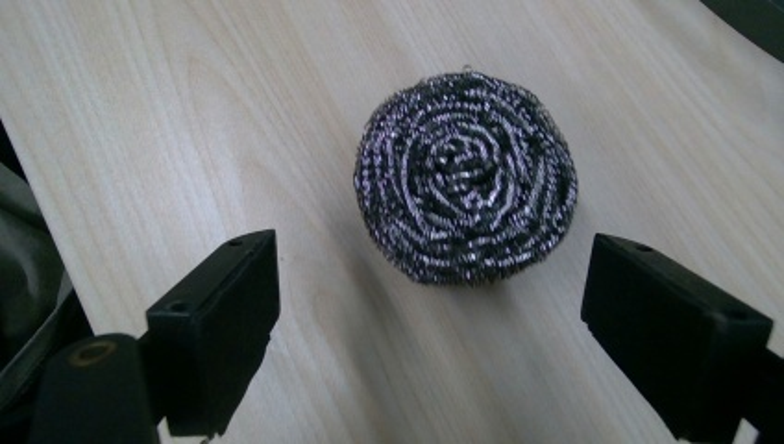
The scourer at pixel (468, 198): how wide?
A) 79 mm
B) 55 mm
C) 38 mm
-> B)
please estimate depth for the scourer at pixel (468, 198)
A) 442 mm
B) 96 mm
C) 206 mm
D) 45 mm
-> B)
